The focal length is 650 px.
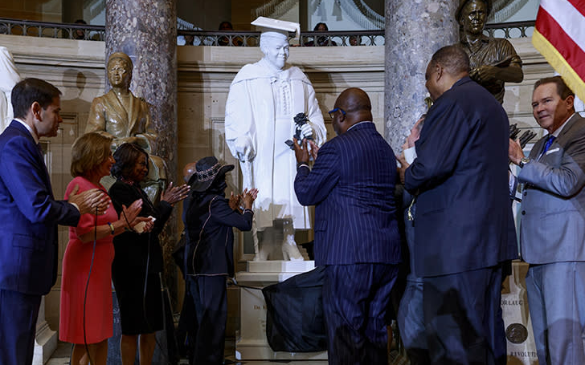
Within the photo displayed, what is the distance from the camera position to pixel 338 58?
315 inches

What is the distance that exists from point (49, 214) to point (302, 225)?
3507mm

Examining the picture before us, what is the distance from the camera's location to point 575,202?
11.9 ft

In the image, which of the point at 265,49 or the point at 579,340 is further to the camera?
the point at 265,49

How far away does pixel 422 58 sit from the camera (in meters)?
6.86

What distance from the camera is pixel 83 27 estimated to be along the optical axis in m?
7.82

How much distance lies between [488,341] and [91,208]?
1.94 meters

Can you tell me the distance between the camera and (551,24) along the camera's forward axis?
9.72ft

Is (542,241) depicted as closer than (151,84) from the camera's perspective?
Yes

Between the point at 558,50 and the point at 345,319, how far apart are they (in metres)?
1.65

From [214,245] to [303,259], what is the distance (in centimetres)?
154

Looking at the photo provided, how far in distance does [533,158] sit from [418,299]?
1175 mm

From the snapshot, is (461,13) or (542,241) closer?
(542,241)

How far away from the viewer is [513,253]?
119 inches

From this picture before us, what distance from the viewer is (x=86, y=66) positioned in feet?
25.1

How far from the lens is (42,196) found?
284 cm

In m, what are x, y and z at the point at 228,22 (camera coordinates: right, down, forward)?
(-0.99, -2.47, 10.06)

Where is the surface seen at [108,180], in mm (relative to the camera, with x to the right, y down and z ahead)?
(-1611, -14, 5723)

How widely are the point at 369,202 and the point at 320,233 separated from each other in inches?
12.4

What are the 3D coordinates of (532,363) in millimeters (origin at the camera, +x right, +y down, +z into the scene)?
(1638, 1240, 4479)

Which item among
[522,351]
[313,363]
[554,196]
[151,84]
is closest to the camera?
[554,196]

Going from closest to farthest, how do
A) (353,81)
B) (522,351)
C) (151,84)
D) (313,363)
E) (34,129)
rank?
(34,129), (522,351), (313,363), (151,84), (353,81)

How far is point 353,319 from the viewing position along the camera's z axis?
338 centimetres
